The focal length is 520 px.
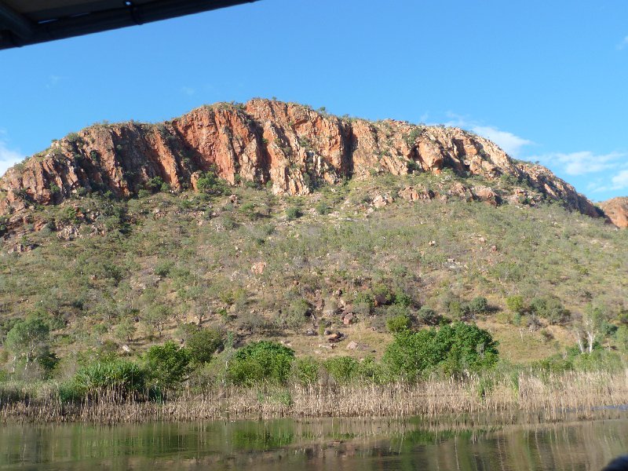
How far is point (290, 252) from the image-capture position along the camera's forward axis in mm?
47562

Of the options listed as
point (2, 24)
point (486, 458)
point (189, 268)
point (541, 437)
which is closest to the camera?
point (2, 24)

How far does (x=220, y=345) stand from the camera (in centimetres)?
3144

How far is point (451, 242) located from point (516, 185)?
23.0 meters

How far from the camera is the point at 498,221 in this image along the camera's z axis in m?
50.0

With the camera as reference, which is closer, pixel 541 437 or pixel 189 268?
pixel 541 437

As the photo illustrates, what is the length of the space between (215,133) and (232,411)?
5435 centimetres

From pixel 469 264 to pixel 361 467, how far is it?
35.1m

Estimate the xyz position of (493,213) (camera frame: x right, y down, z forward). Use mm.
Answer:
(18126, -2261, 52375)

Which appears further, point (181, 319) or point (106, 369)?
point (181, 319)

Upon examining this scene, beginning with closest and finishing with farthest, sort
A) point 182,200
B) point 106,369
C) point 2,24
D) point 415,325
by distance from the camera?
point 2,24 < point 106,369 < point 415,325 < point 182,200

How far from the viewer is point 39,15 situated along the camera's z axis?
8.86 feet

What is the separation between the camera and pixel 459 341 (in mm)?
25594

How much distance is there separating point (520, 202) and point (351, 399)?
47.8 meters

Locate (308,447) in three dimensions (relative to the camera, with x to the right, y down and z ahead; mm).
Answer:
(-137, 4936, 12047)

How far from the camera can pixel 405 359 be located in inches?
871

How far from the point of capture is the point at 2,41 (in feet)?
9.18

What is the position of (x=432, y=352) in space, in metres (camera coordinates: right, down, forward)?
(5.54, 5.46, 24.12)

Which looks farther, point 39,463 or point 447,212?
point 447,212

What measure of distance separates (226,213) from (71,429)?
4220cm

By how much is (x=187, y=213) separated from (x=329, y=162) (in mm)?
20877

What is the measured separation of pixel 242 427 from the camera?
16047mm

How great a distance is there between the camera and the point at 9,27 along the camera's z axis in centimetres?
261
